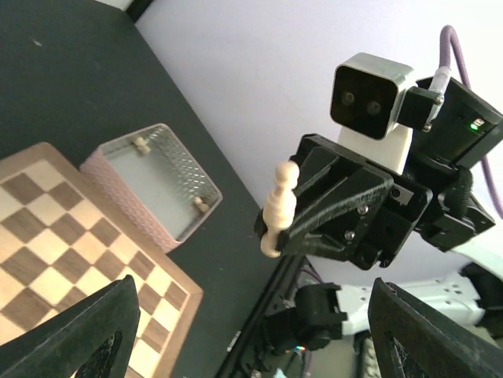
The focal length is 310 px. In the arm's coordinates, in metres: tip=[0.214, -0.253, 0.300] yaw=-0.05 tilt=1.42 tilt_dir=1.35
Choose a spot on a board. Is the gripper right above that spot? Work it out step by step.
Board: pixel (68, 242)
Spot straight below the gripper: below the picture
Offset right in the picture ≈ -0.014 m
Offset up in the picture ≈ 0.168 m
Picture right, in the arm's axes = (cos(yaw), sin(yaw)) = (cos(-0.05), sin(-0.05)) = (0.999, -0.050)
Picture up, in the arm's axes = (-sin(yaw), cos(yaw)) = (0.050, 0.999)
Move = offset right * picture right + offset up * picture up = -0.014 * (0.999, -0.050) + 0.168 * (0.050, 0.999) = (-0.006, 0.169) m
Goal = tip + move = (0.214, -0.253) + (-0.006, 0.169) = (0.208, -0.084) m
Length of the move = sqrt((-0.006)^2 + 0.169^2) = 0.169 m
Lined up (within 0.02 m)? 0.169 >= 0.02, so no
